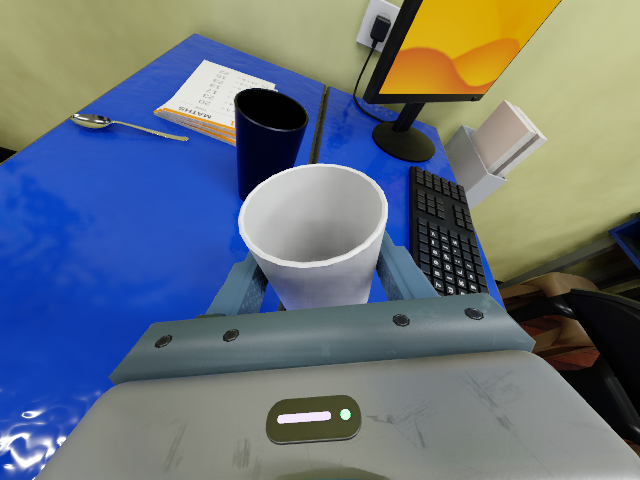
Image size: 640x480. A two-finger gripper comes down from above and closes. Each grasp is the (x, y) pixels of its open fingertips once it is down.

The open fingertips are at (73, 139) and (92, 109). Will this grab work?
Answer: Yes

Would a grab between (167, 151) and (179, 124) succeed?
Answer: No

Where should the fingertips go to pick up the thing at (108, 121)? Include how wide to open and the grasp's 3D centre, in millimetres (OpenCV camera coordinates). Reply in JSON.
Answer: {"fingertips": [[106, 136], [113, 116]], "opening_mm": 49, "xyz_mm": [-300, -162, 335]}

